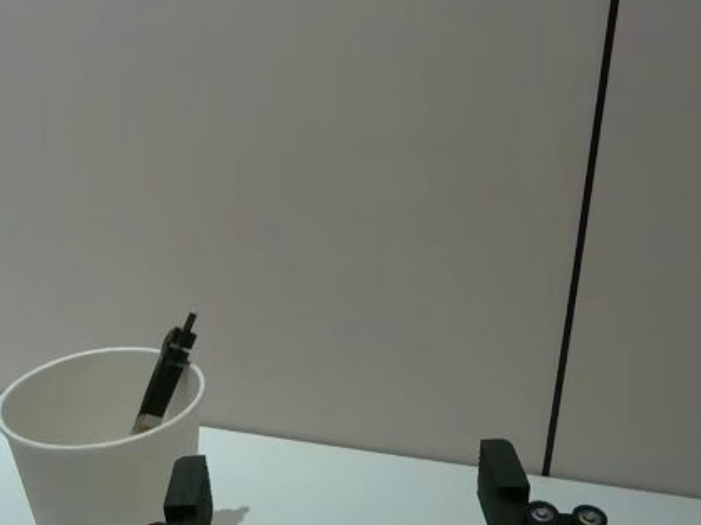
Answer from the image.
Input: How far back from the lens is the point at (511, 9), in cm?
Output: ~33.5 cm
Input: Work out how far the point at (236, 219) is from the camera's viewpoint. Give it in cm.
Output: ~41.2 cm
Input: Please report the distance between the lens and the point at (367, 275). Give it in cm.
Output: ~40.3 cm
Input: Work out how far the point at (367, 275) is from the point at (176, 142). Give it in cm.
Output: ~14.3 cm
Input: Depth estimate for the point at (96, 15), please. Give it in cm.
Output: ~38.8 cm
